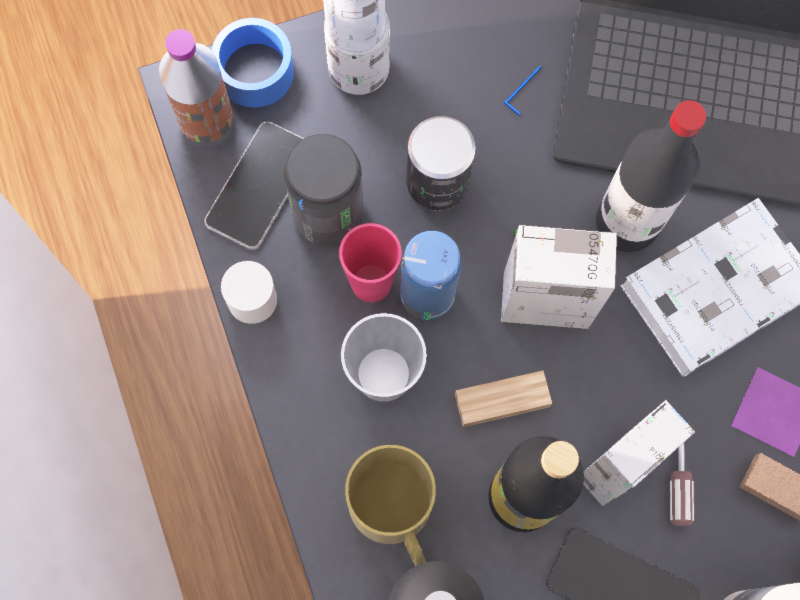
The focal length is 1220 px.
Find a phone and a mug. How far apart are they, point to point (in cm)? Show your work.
Phone: pixel (254, 188), depth ≈ 142.6 cm
Mug: pixel (391, 496), depth ≈ 133.6 cm
Offset across the image ≈ 38.2 cm
Depth offset = 142.6 - 133.6 = 9.0 cm
Total distance = √(offset across the image² + depth offset²) = √(38.2² + 9.0²) = 39.2 cm
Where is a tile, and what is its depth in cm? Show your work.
Position in the image: (771, 412)
Edges: (761, 440), (789, 383)
Span in the image = √((789 - 761)² + (440 - 383)²) = 64 px
True span ≈ 7.5 cm
Depth = focal length × true span / span in the image = 1220 × 7.5 / 64 = 143.0 cm
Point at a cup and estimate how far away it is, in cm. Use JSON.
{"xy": [370, 260], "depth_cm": 139.3}
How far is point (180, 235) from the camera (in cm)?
224.9
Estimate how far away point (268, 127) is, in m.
1.447
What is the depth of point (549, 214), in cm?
143.1
